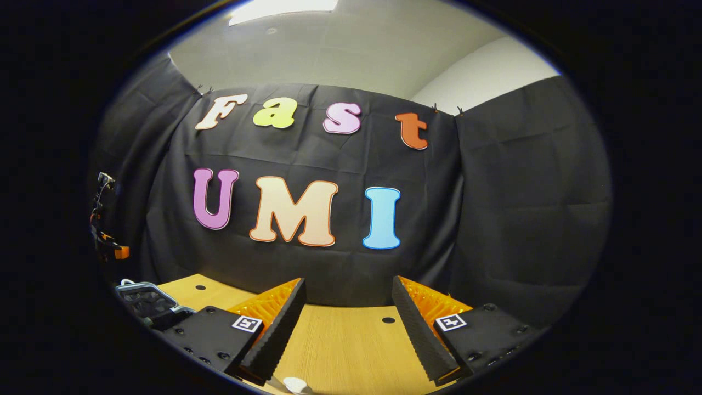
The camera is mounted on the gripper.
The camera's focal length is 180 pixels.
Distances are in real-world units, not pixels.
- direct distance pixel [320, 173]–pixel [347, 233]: 32 cm
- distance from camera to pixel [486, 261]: 62 cm
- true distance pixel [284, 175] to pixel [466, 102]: 172 cm
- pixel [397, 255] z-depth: 74 cm
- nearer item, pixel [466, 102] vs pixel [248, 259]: Pixel [248, 259]
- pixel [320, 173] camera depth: 75 cm
